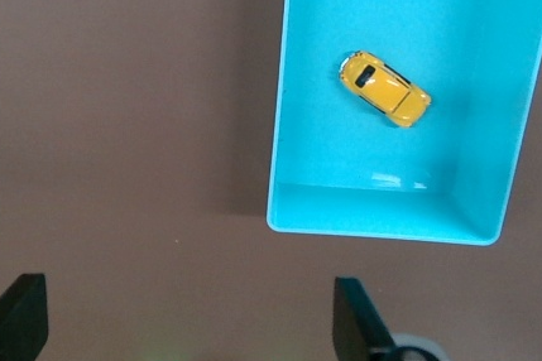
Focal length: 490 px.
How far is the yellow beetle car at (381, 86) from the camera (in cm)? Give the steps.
True span ≈ 10.4 cm
Opposite edges: (345, 59), (421, 116)
Apparent span = √((421 − 345)² + (116 − 59)²) = 95 px
Depth = focal length × true span / apparent span = 490 × 10.4 / 95 = 53.6 cm
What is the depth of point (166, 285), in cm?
64.7
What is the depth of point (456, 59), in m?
0.55
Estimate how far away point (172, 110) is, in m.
0.58
